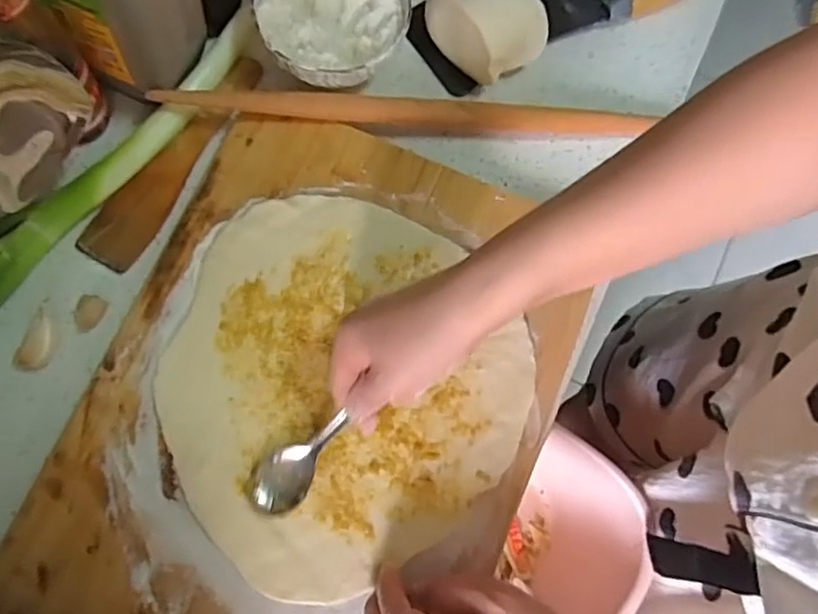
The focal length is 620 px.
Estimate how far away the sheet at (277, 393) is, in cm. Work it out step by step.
Edge pixels: (338, 195), (338, 604)
Actual span ≈ 28.8 cm
Span in the image = 604 - 195 = 409 px
Distance from the camera = focal length · actual span / span in the image = 620 · 28.8 / 409 = 43.7 cm
